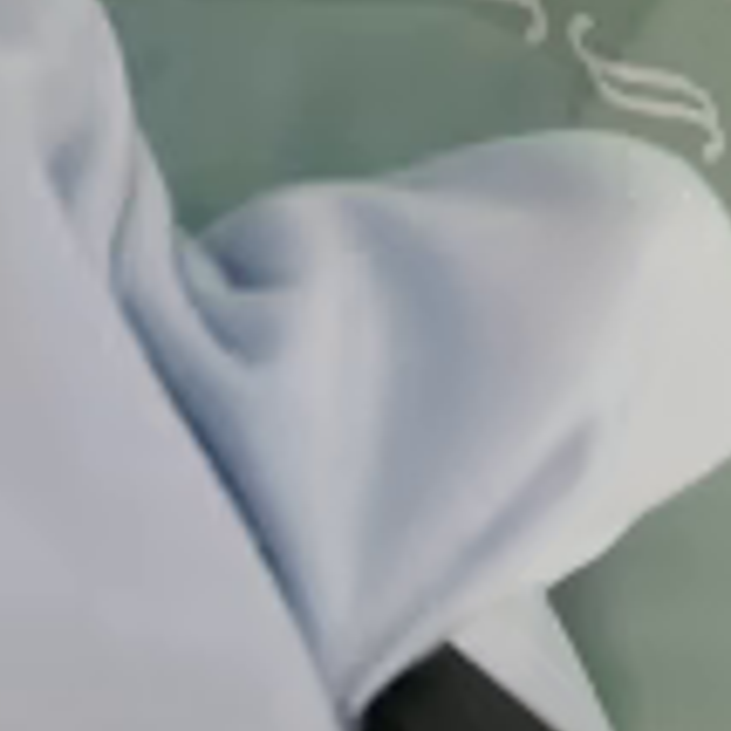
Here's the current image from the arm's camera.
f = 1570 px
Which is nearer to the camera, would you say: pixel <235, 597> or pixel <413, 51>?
Pixel <235, 597> is nearer.

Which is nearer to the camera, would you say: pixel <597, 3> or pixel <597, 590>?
Pixel <597, 3> is nearer.

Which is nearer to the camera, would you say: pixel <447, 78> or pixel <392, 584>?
Pixel <392, 584> is nearer.

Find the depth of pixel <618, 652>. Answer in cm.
Maybe 28.5 cm.

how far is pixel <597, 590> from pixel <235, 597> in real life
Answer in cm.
About 18.3 cm.

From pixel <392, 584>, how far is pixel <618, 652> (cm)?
Estimated: 18.2 cm.

